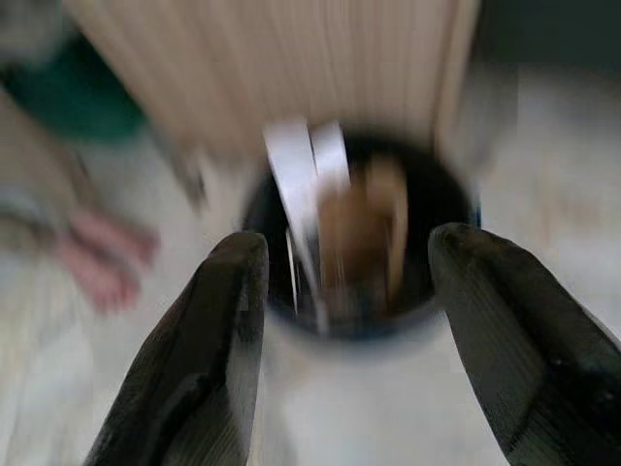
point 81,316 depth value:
84.7 centimetres
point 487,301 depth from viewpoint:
7.2 centimetres
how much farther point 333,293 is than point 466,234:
57.3 centimetres
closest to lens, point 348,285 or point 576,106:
Point 348,285
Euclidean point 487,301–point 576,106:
97.5 centimetres
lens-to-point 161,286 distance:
84.7 centimetres
